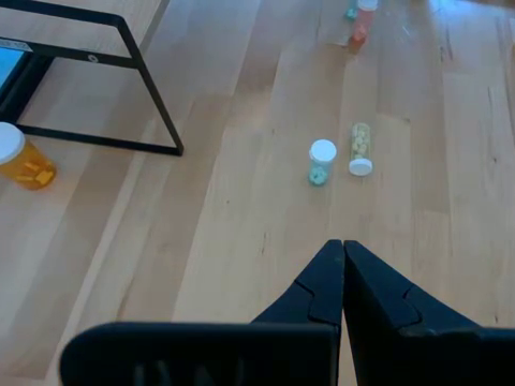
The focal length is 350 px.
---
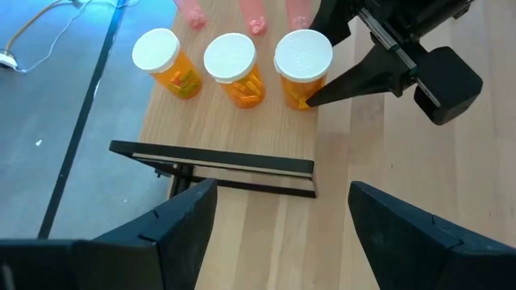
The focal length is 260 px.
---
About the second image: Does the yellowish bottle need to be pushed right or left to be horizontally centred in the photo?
Right
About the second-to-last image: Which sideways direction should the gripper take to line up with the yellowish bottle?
Left
